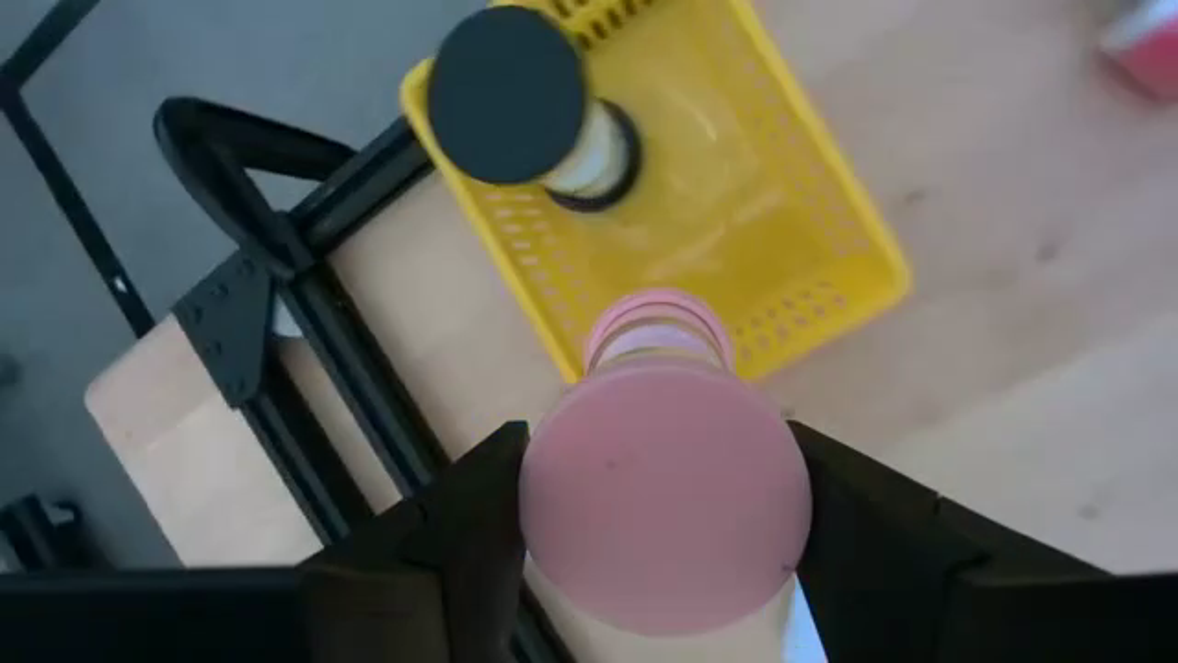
**Question:** 2 cm: is the small pink hourglass @ column 663, row 487 wider than that?
**Answer:** Yep

**Question:** Which is more close to camera, the yellow tray @ column 810, row 242 or the small pink hourglass @ column 663, row 487?
**Answer:** Closer: the small pink hourglass

**Question:** Quick check: how far is the yellow tray @ column 810, row 242 from the black cap @ column 510, row 96? (in cm)
**Answer:** The distance is about 13.5 cm.

**Question:** How far away from the viewer does the black cap @ column 510, row 96 sit? (in cm)
**Answer:** Close to 14.9 cm.

